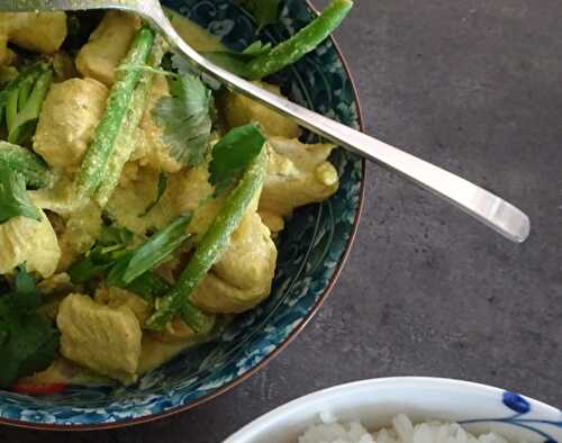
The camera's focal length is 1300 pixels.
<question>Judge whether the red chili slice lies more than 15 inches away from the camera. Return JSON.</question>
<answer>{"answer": true}</answer>
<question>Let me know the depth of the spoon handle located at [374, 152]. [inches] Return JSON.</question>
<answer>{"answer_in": 19.0}</answer>
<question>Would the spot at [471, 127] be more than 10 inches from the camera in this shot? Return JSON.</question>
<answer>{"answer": true}</answer>
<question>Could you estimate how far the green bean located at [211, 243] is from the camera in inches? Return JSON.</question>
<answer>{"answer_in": 18.3}</answer>
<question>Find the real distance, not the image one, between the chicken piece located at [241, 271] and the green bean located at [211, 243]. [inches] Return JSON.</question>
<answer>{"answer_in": 0.6}</answer>
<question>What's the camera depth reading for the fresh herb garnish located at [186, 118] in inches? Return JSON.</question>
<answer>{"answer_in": 18.8}</answer>
